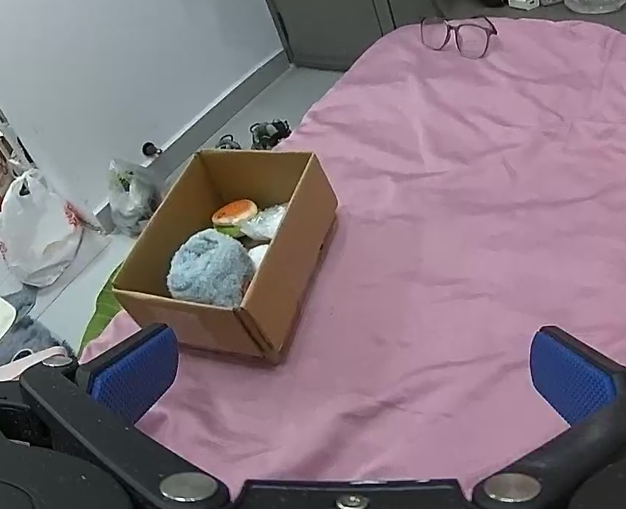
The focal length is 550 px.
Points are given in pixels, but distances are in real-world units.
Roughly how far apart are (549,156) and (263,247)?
324 millimetres

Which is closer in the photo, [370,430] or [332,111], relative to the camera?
[370,430]

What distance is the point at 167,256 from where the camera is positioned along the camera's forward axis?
58.1 centimetres

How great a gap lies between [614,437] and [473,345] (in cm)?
38.7

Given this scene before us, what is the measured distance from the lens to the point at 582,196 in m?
0.499

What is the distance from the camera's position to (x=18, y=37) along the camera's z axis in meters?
1.221

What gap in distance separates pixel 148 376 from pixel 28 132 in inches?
60.66

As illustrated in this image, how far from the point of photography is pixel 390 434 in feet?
1.366

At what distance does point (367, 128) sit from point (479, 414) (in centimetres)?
42.6

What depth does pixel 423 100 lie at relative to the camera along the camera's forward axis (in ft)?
2.280

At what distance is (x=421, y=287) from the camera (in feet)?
1.666

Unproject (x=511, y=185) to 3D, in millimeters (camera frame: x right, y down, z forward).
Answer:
(208, -71, 550)

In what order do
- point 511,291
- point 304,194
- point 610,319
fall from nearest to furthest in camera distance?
point 610,319, point 511,291, point 304,194

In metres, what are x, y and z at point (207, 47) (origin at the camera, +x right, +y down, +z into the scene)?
(-0.350, -0.658, 1.671)

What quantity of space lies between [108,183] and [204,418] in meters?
1.238

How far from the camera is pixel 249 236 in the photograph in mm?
590

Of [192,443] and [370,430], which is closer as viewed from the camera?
[370,430]

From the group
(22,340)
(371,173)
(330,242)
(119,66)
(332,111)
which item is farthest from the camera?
(119,66)

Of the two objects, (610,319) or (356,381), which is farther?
(356,381)

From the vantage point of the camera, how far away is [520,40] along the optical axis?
0.712 meters

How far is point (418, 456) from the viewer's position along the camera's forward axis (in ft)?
1.289

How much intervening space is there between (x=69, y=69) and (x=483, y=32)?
1.137 meters

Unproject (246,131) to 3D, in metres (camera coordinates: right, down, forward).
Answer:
(-0.218, -0.391, 1.741)
